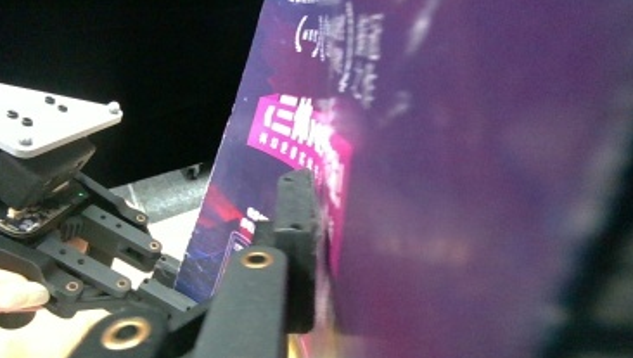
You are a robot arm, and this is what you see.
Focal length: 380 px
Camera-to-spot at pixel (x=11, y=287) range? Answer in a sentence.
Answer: That's 16 cm.
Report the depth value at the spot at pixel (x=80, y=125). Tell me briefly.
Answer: 17 cm from the camera.
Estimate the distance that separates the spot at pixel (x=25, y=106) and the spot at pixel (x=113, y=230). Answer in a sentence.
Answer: The distance is about 8 cm.
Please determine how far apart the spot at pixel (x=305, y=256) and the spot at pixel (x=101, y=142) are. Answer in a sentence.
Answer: That's roughly 130 cm.
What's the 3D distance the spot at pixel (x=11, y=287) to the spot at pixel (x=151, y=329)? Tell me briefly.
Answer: ~16 cm
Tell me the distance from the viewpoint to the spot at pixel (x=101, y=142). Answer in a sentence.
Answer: The camera is 117 cm from the spot at pixel (x=101, y=142).
